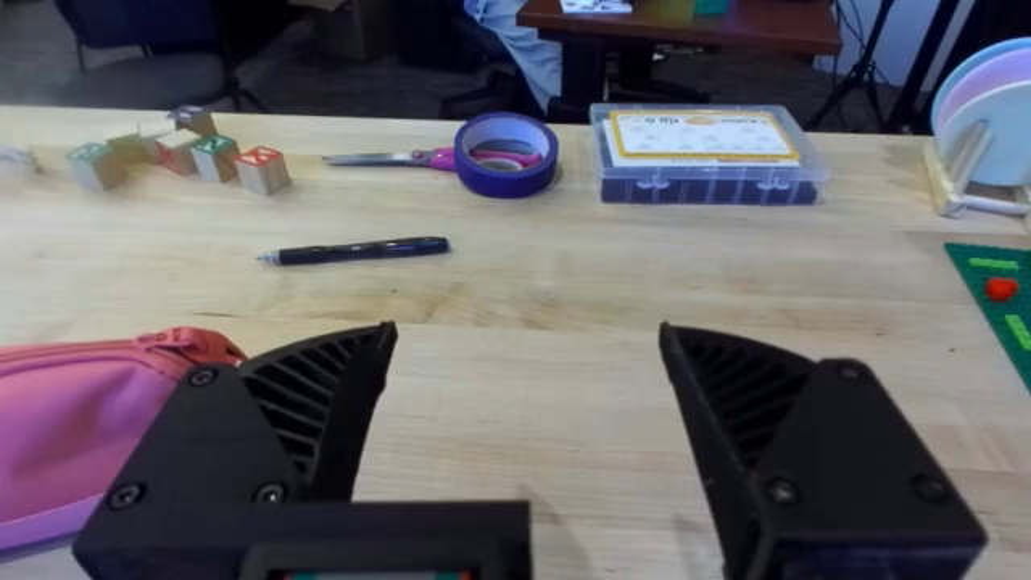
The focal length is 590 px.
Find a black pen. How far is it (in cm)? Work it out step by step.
Pixel: (356, 250)
Edge pixels: (258, 259), (448, 244)
Span in the image = √((448 − 258)² + (259 − 244)²) = 191 px
Physical span ≈ 14.6 cm
Distance = focal length × physical span / span in the image = 590 × 14.6 / 191 = 45.1 cm
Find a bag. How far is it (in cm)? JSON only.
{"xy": [79, 421], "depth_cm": 26.7}
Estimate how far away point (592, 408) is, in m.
0.354
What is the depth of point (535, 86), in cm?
216.1
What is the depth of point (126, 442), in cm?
28.2
